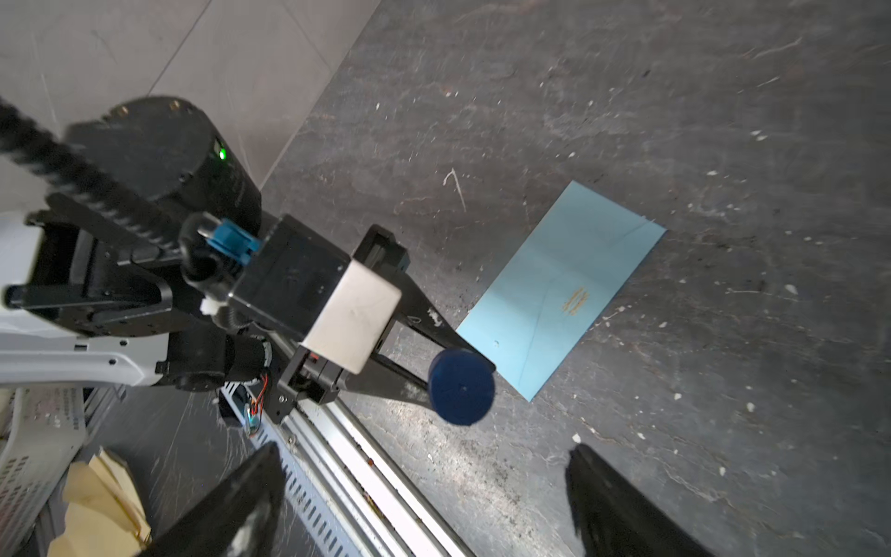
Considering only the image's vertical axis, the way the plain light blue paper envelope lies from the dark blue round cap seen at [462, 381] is up.
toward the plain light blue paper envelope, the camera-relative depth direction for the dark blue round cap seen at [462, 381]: farther
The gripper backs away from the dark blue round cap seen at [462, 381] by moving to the left.
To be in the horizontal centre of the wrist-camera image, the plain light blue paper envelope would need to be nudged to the left.
